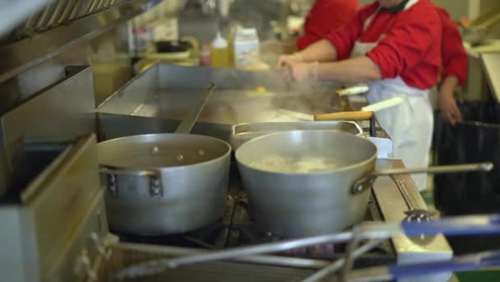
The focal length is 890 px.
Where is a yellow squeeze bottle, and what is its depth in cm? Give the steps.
Location: (220, 52)
Opposite edges: (218, 32), (221, 67)
Size in the image = sqrt((221 - 218)**2 + (67 - 32)**2) = 35 px
Physical size ~ 18.0 cm
Depth = focal length * physical size / size in the image = 890 * 18.0 / 35 = 457.7 cm
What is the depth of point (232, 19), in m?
6.029
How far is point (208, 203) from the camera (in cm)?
224.1
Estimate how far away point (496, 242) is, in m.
4.514
